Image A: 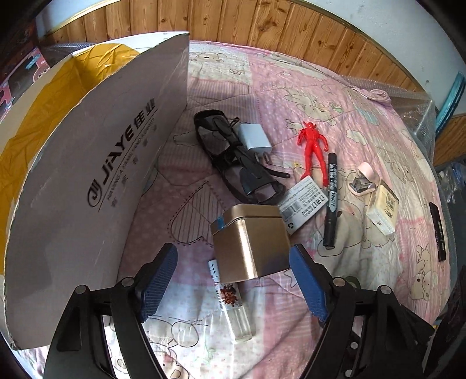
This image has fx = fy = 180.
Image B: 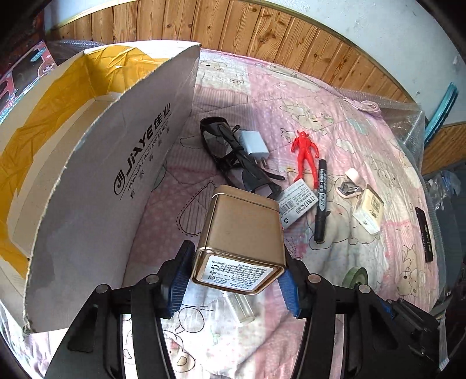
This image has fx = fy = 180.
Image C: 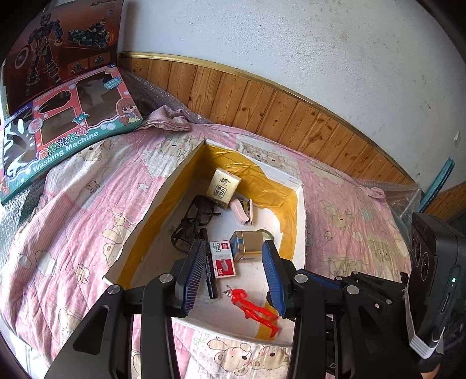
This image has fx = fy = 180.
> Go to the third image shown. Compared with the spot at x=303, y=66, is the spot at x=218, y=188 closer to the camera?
yes
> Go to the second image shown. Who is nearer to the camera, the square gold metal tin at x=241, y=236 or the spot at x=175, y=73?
the square gold metal tin at x=241, y=236
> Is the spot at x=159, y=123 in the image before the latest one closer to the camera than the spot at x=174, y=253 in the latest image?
yes
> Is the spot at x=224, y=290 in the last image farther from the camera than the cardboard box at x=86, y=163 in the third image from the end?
yes
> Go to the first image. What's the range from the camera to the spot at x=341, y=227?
18.3 cm
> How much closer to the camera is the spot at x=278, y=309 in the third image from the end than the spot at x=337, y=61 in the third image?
25.3 cm
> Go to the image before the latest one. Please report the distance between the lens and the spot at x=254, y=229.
9.5 cm
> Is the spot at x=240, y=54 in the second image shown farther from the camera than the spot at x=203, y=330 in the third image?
yes
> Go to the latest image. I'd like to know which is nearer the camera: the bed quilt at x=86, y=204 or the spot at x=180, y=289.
the spot at x=180, y=289
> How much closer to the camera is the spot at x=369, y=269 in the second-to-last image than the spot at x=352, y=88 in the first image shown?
26.0 cm
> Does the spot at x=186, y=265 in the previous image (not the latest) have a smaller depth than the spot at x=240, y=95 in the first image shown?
yes
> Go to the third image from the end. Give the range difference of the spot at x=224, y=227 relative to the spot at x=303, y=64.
-27.9 cm
